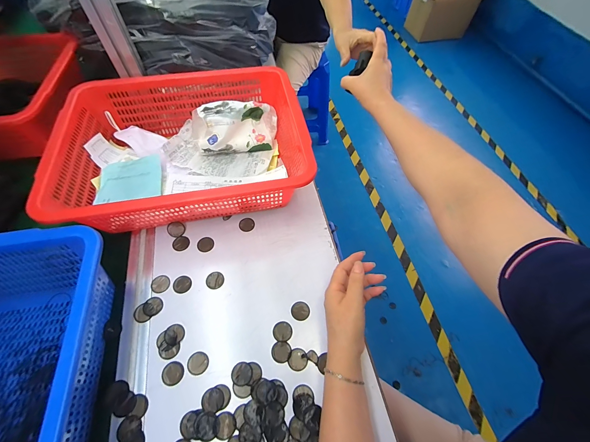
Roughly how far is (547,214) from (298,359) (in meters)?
1.625

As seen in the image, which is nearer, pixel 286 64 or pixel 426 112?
pixel 286 64

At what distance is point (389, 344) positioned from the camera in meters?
1.027

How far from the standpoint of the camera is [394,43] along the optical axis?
2.086 metres

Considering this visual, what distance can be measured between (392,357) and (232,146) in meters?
0.960

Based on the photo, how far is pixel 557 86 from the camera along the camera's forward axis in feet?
5.910

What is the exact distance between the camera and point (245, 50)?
59.3cm

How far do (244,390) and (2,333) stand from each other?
13.81 inches

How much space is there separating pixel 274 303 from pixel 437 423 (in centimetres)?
35.7

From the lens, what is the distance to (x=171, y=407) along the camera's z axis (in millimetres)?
328

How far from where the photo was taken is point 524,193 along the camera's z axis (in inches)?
56.41

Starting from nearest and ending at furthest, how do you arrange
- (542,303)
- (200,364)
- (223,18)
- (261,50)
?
(542,303)
(200,364)
(223,18)
(261,50)

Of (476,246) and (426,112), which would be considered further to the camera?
(426,112)

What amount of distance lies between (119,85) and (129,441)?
1.858ft

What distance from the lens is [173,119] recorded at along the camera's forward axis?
2.026 ft

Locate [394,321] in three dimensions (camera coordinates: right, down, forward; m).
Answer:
(0.401, 0.402, 1.065)

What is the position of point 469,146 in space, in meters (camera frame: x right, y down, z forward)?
(1.031, -0.440, 1.560)

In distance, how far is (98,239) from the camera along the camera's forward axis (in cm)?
32.7

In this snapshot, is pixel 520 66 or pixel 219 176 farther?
pixel 520 66

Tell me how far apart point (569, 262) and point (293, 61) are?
45.82 inches

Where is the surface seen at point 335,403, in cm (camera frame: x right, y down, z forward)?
(4.6, 20.5, 29.8)

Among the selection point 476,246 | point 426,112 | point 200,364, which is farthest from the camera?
point 426,112

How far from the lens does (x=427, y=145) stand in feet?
1.132
